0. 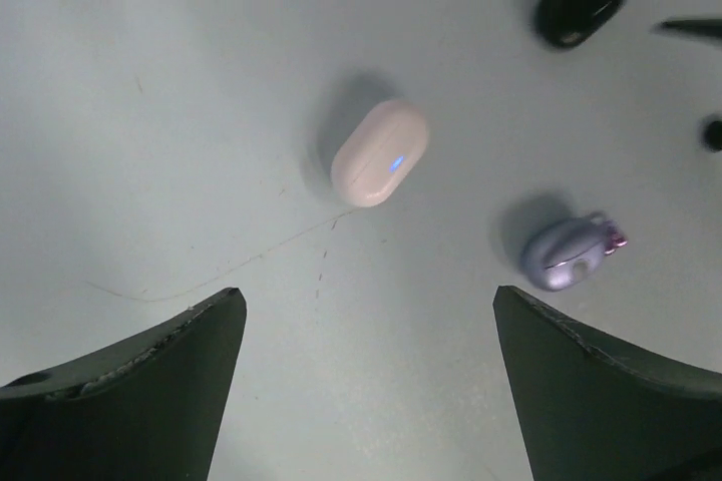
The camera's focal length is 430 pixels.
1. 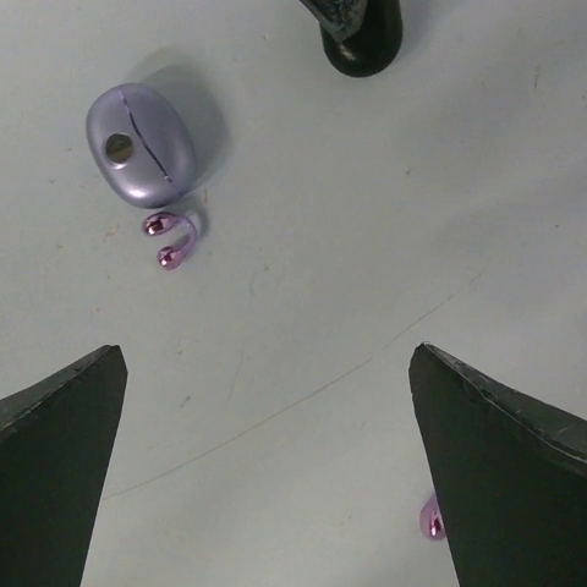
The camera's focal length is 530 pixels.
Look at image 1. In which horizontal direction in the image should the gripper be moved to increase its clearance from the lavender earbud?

right

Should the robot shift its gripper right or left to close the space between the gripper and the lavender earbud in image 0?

right

